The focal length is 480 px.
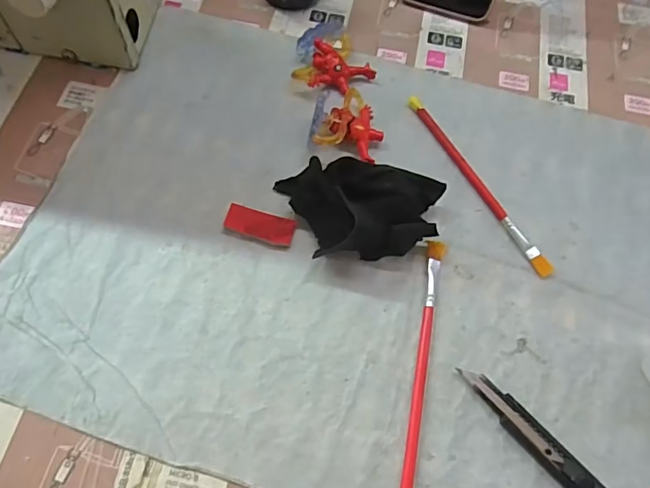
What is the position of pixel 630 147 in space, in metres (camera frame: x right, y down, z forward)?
(0.221, -0.069, 0.348)

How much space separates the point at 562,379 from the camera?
0.913ft

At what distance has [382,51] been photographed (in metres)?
0.38

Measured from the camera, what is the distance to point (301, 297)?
11.44 inches

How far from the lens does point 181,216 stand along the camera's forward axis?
1.012 ft

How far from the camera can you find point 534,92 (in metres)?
0.37

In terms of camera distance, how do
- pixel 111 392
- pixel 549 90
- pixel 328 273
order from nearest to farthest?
pixel 111 392
pixel 328 273
pixel 549 90

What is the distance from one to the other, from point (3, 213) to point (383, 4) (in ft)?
1.06

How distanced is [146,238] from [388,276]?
0.15 meters

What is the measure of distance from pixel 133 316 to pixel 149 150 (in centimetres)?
11.8

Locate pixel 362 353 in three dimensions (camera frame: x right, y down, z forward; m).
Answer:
(0.022, 0.064, 0.279)

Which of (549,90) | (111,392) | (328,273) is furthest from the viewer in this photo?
(549,90)

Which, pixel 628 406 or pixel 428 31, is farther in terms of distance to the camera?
pixel 428 31

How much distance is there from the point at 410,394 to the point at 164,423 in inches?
5.27

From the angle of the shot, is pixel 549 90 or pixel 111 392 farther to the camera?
pixel 549 90

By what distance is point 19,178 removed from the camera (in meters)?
0.31

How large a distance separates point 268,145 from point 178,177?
64 millimetres

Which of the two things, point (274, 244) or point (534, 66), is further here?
point (534, 66)

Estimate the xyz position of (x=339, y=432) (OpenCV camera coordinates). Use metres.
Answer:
(0.008, 0.102, 0.260)

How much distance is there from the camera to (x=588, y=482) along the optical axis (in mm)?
248

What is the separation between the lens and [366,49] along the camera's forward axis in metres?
0.38

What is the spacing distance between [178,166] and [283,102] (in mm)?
88

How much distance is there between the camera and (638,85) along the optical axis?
37.4 cm
